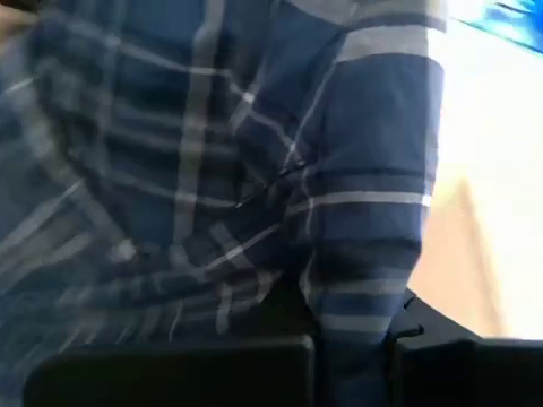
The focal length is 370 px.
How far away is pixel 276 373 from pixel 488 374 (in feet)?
0.067

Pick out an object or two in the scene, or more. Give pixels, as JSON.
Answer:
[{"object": "cloth", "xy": [369, 226]}]

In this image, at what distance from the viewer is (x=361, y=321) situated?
65 millimetres

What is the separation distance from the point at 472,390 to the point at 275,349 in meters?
0.021

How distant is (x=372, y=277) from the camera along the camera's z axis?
70 mm

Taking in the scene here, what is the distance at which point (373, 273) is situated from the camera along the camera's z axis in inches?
2.77

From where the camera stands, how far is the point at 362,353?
2.51 inches

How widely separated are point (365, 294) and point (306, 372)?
0.037 meters

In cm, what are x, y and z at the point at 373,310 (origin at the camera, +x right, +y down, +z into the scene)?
(1.9, 2.0, 6.7)

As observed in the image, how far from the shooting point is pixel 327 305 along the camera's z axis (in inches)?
2.70

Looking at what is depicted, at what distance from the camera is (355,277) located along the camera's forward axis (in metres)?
0.071

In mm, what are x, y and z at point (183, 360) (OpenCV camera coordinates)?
(-8, 15, 35)

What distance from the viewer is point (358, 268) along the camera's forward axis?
71 mm

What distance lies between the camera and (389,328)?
2.51 inches

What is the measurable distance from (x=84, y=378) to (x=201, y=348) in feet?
0.038
